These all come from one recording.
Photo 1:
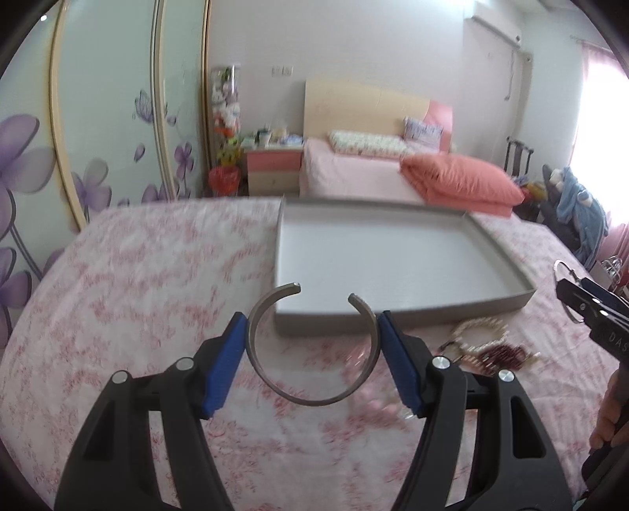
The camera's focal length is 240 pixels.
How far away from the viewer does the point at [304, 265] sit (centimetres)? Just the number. 28.1
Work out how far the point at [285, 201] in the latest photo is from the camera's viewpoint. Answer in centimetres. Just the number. 34.8
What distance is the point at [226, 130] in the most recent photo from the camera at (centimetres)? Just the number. 174.6
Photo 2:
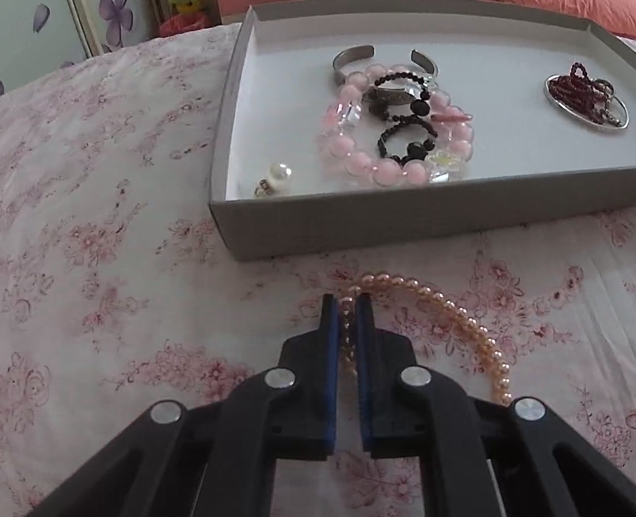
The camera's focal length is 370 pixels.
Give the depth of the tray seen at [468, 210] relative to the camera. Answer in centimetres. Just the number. 13.1
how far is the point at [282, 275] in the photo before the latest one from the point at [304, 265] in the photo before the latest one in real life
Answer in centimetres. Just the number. 3.1
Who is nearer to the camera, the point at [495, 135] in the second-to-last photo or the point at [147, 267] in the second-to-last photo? point at [147, 267] in the second-to-last photo
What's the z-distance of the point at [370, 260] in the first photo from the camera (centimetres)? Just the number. 29.5
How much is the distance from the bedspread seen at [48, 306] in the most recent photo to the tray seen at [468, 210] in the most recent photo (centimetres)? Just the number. 19.1
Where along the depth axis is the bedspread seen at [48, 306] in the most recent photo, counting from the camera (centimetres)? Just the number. 14.1
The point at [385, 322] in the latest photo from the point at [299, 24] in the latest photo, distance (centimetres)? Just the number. 23.5
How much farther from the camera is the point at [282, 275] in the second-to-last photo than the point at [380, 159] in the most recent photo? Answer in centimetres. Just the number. 10.5
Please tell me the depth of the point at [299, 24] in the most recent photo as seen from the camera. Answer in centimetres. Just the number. 24.3
